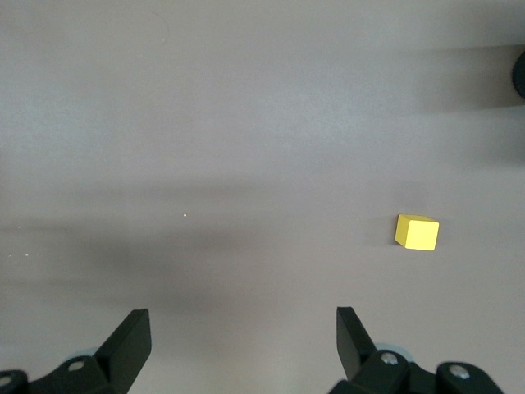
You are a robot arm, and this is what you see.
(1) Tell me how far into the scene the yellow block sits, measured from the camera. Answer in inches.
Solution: approx. 20.6 inches
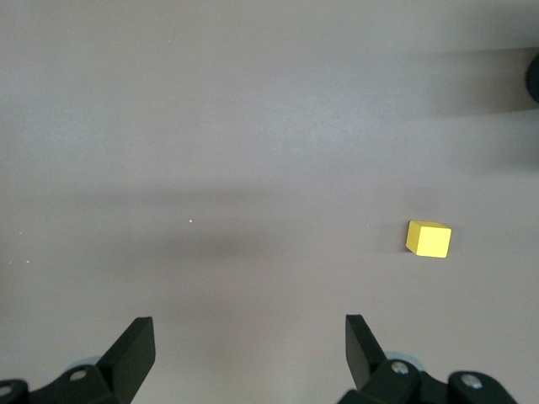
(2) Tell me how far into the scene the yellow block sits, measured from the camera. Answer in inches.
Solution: approx. 20.6 inches
